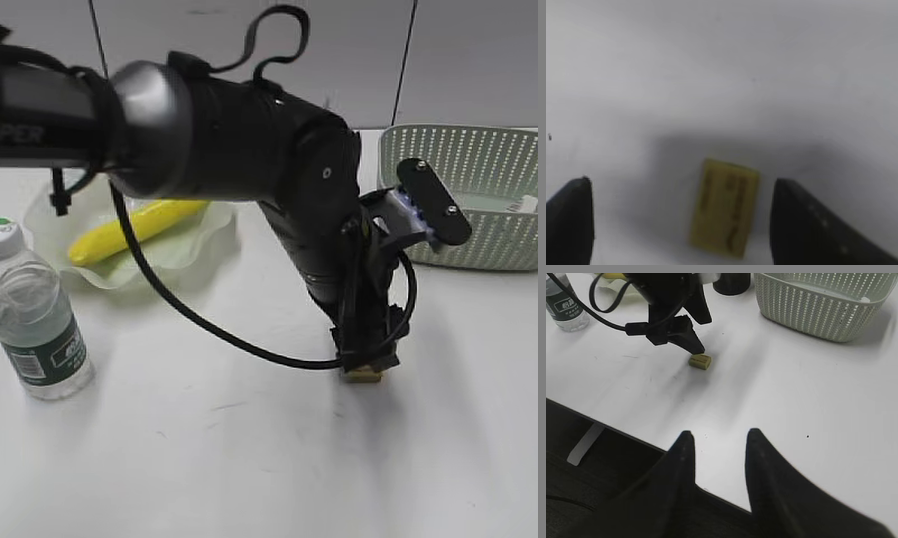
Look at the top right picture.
From the tips of the fingers, how far is it to the eraser located at x=725, y=208? Use m.

0.039 metres

